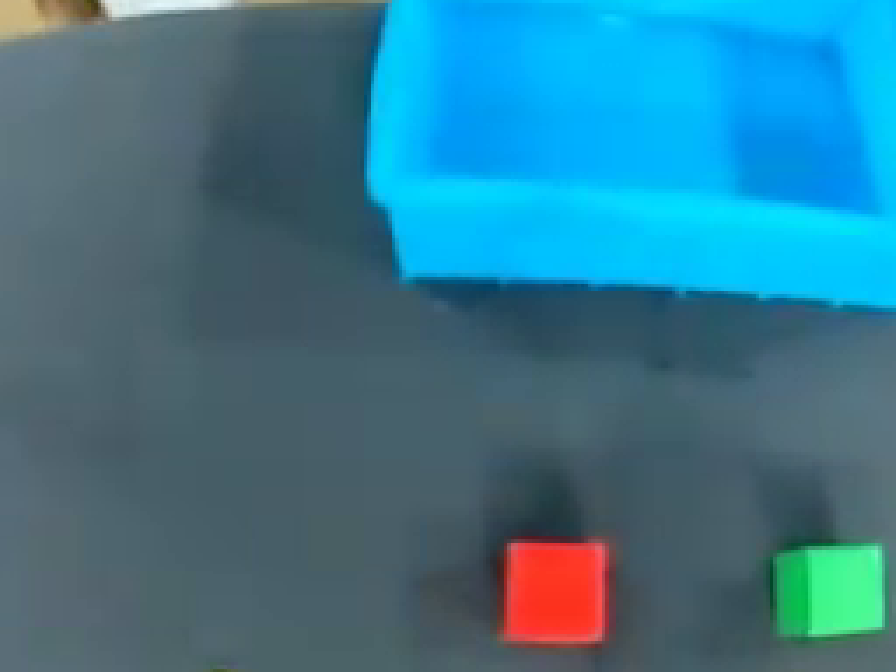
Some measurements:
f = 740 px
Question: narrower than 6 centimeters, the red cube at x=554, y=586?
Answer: Yes

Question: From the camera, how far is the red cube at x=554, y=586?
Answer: Its depth is about 0.224 meters.

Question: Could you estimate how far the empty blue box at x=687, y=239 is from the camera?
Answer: Somewhere near 0.237 meters.

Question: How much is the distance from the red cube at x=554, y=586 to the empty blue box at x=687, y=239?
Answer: roughly 0.121 meters

